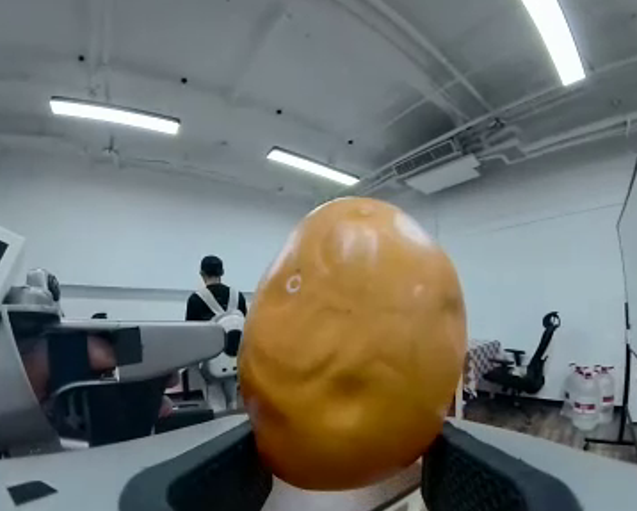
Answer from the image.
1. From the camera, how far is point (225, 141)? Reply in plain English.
From the lens, point (225, 141) is about 3.743 m away.
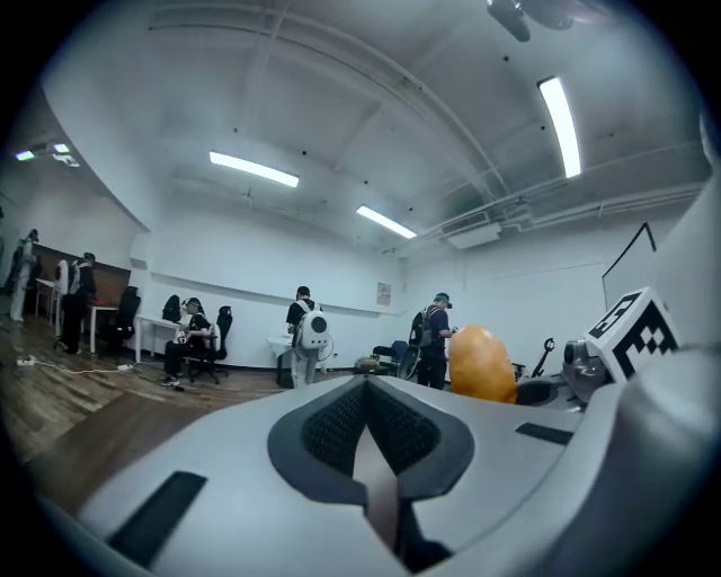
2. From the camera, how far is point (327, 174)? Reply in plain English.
From the lens, point (327, 174) is about 2.620 m away.
